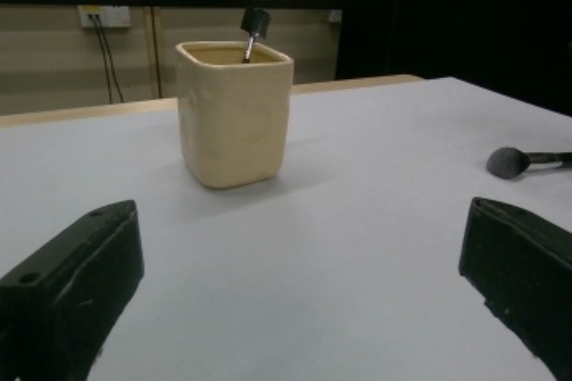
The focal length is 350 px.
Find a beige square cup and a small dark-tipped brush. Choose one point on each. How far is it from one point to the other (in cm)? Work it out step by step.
Beige square cup: pixel (234, 111), depth ≈ 26.4 cm
Small dark-tipped brush: pixel (251, 27), depth ≈ 31.1 cm
Gap in the image plane ≈ 8.8 cm
Depth gap = 31.1 - 26.4 = 4.7 cm
Straight-line distance = √(gap in the image plane² + depth gap²) = √(8.8² + 4.7²) = 10.0 cm
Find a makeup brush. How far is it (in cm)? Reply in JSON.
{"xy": [533, 161], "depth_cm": 36.7}
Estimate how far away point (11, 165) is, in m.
0.318
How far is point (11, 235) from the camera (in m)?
0.245
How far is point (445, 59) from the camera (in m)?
1.243
